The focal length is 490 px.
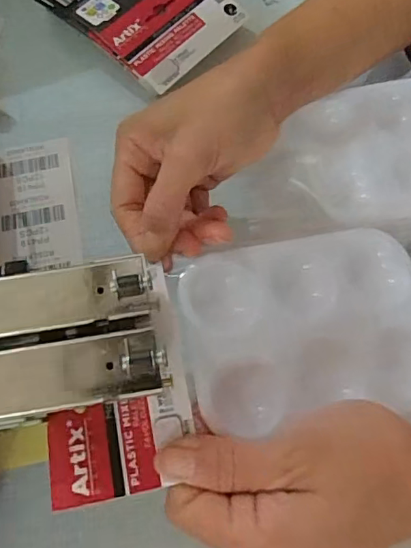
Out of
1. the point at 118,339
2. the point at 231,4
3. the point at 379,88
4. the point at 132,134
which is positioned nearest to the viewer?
the point at 118,339

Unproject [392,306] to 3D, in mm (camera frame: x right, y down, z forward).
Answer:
(91, 10, 271)

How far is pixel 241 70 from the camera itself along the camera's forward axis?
236 mm

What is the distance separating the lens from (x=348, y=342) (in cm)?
26.4

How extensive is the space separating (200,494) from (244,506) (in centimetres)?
1.9

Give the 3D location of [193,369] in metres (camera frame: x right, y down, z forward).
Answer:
(-0.008, 0.039, 0.247)

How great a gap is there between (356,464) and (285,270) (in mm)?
85

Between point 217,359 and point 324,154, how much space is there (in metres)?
0.134

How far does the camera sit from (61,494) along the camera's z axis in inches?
8.88

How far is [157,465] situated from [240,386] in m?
0.049

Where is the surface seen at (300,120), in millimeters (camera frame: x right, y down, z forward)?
(57, -95, 293)

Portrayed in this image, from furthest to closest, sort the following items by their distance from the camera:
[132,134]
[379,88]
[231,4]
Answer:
1. [231,4]
2. [379,88]
3. [132,134]

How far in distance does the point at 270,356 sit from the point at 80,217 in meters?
0.154

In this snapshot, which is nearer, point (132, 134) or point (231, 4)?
point (132, 134)

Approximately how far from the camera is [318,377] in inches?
10.11

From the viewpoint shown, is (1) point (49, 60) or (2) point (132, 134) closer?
(2) point (132, 134)

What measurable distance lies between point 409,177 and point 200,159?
0.131 metres

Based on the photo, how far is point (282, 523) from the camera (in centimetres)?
21.4

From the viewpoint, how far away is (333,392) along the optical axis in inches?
10.11

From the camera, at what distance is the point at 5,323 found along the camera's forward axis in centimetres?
21.0

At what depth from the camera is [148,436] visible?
0.789ft

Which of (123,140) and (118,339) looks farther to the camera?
(123,140)

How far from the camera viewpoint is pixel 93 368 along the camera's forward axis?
211 millimetres
